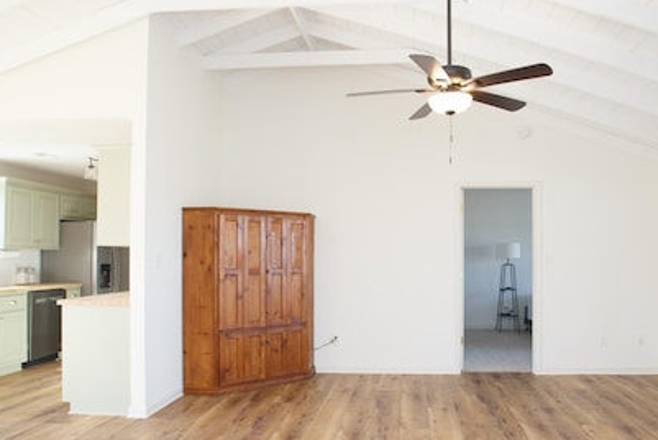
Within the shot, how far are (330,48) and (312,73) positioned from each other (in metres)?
0.38

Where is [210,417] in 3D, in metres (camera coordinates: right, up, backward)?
(-0.93, -1.60, -3.80)

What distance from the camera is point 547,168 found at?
201 inches

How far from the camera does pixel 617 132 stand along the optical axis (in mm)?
4797

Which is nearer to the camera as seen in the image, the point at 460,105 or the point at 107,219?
the point at 460,105

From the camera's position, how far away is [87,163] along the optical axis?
20.7 ft

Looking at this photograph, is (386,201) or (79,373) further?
(386,201)

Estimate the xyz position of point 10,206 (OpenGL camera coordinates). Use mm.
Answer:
(-3678, 136, -6025)

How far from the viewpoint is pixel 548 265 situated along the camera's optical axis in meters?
5.00

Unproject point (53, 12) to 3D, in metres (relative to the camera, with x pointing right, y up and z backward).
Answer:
(-2.00, 1.52, -3.87)

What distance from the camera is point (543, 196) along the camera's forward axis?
5.07m

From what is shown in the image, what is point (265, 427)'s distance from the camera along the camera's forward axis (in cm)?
354

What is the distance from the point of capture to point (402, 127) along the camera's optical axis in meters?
5.37

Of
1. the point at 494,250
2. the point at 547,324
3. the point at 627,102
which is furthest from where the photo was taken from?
the point at 494,250

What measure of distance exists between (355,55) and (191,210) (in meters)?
2.18

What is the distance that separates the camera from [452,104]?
2948 mm

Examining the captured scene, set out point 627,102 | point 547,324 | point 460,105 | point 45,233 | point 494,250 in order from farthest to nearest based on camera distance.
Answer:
point 494,250, point 45,233, point 547,324, point 627,102, point 460,105

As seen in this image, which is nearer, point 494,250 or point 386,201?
point 386,201

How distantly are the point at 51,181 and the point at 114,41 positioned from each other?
3.92m

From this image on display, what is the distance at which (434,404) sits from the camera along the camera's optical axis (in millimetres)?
3974

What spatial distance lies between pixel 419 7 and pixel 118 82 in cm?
251

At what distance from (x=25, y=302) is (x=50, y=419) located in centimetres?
222

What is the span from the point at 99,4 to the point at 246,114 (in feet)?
6.38
